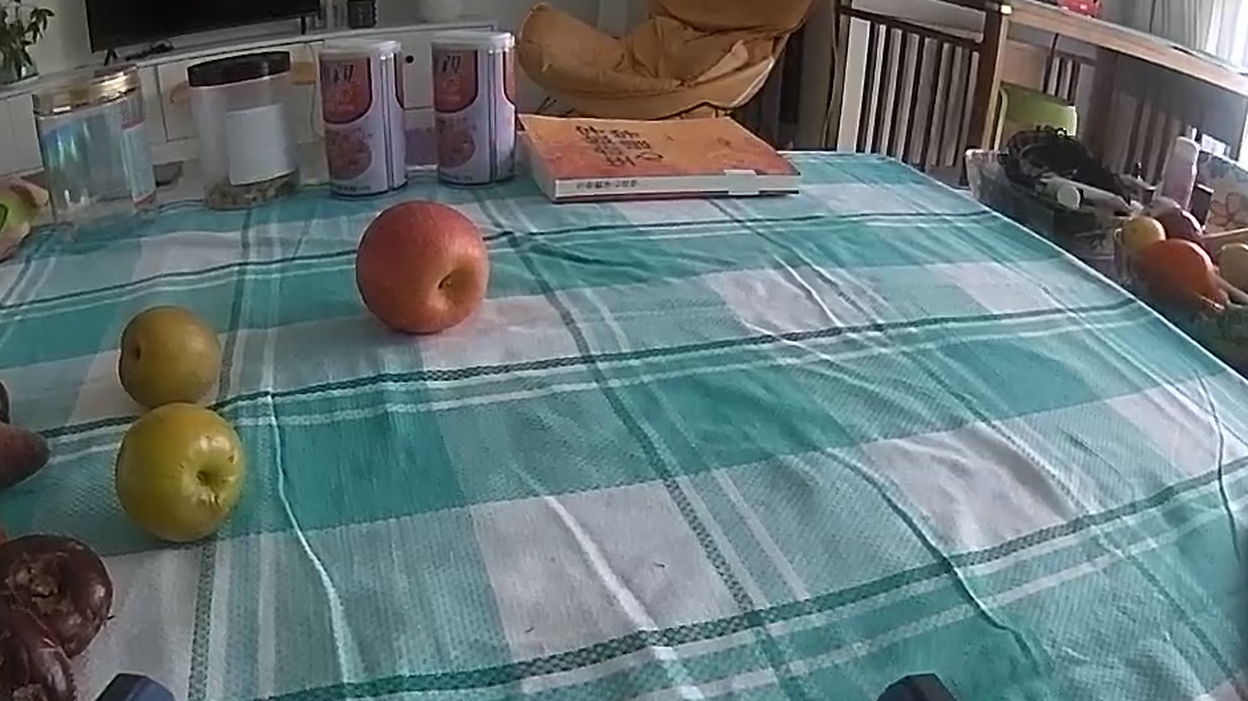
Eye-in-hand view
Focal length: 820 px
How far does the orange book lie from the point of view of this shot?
606 mm
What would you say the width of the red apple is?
65 mm
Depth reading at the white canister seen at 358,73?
553 mm
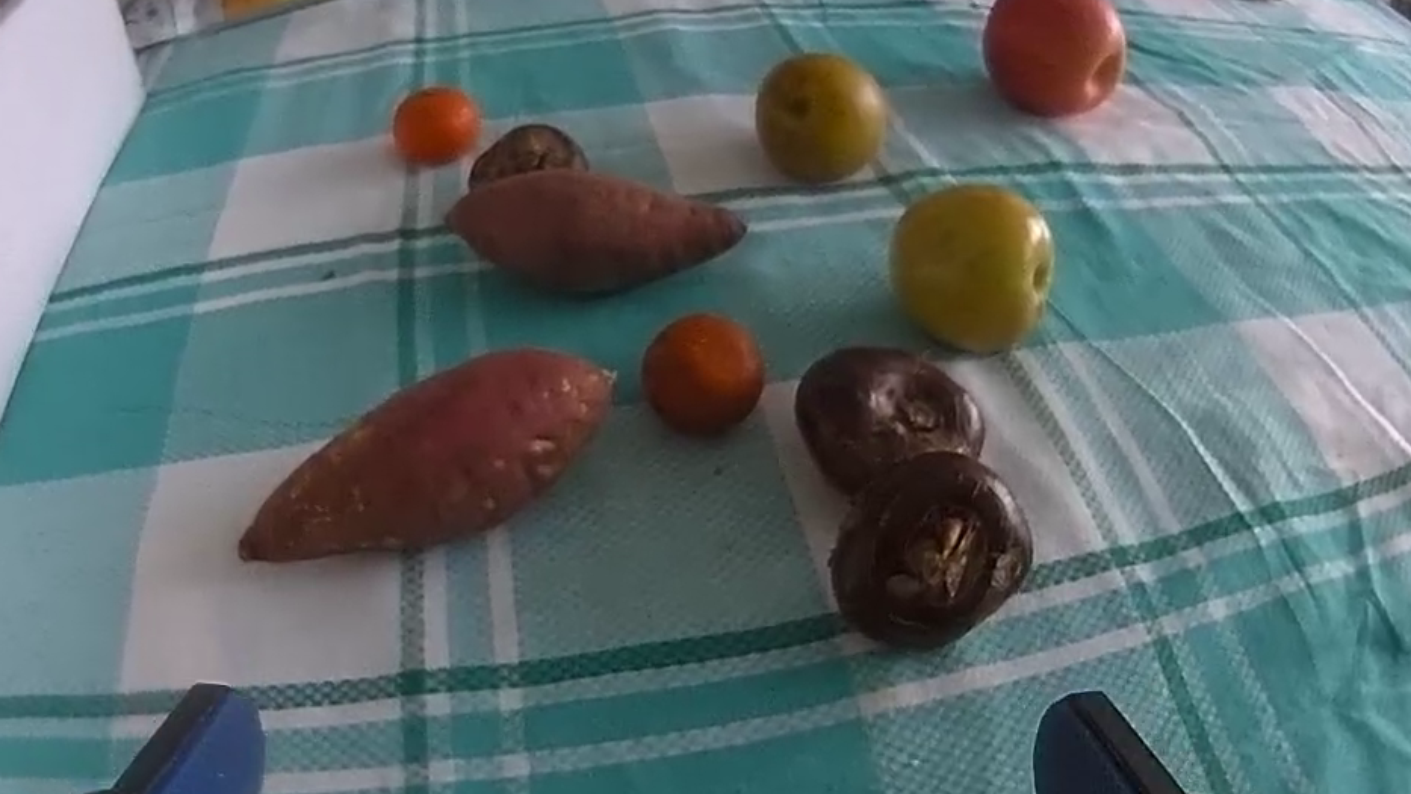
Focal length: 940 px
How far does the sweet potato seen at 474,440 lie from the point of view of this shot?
213 mm
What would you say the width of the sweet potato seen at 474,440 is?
37 mm
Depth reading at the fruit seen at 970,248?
248 mm
